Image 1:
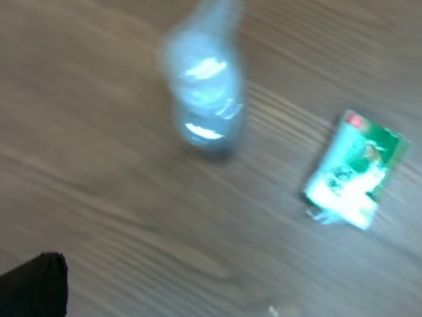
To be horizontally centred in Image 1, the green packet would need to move left.
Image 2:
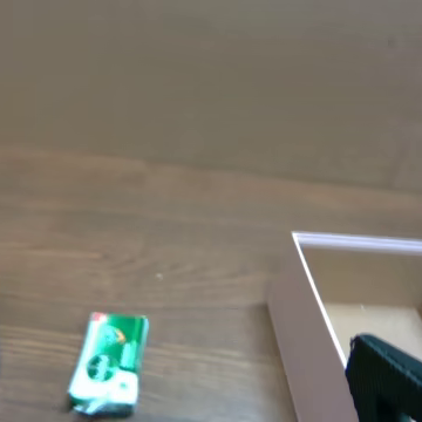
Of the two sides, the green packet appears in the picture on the left.
